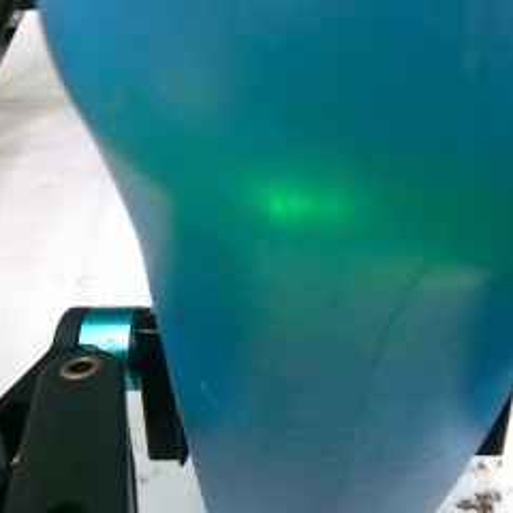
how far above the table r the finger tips 3.6 inches
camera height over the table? 7.1 inches
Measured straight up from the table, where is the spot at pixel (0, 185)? 0.0 inches
